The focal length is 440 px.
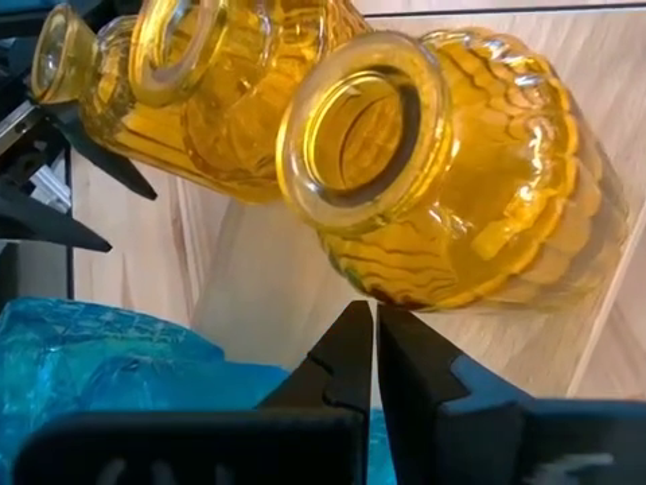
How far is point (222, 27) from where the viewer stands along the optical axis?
0.351ft

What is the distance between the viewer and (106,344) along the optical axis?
6.99 inches

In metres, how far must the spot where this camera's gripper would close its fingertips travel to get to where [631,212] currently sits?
0.086

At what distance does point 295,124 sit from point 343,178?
15mm

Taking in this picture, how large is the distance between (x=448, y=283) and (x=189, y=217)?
1.035 ft

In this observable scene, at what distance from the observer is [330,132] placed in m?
0.088

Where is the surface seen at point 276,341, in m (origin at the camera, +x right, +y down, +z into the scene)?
(-0.023, 0.049, 0.218)

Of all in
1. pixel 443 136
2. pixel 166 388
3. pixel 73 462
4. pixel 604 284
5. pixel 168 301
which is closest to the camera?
pixel 73 462

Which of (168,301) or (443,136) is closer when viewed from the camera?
(443,136)

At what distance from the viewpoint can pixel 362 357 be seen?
0.238 ft

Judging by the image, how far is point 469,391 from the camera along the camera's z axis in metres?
0.061

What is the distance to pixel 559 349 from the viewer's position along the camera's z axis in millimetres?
135

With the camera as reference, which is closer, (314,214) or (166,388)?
(314,214)

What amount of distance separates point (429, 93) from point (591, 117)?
9.0cm

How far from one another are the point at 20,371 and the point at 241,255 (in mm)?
113

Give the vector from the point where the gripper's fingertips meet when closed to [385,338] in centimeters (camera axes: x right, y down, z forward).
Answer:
(0.0, 0.0, -2.4)

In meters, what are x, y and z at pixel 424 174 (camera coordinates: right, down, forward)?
(0.018, -0.012, 0.078)

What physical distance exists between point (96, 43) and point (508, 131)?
0.473ft

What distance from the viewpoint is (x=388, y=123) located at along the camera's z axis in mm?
83

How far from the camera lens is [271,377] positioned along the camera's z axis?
0.186 meters

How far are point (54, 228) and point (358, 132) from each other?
0.174 m

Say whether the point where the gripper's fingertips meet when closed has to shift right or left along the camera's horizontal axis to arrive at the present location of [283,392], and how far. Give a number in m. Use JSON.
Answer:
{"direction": "left", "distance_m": 0.018}

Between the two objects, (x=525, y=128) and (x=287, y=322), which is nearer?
(x=525, y=128)

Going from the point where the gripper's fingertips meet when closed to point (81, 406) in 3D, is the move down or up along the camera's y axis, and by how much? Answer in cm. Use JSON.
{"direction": "down", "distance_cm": 4.1}

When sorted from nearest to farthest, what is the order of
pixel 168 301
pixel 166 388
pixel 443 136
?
pixel 443 136 → pixel 166 388 → pixel 168 301

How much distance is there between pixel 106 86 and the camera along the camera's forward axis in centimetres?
14.4

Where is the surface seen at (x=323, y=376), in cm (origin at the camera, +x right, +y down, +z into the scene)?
(0.0, 2.0, 6.6)
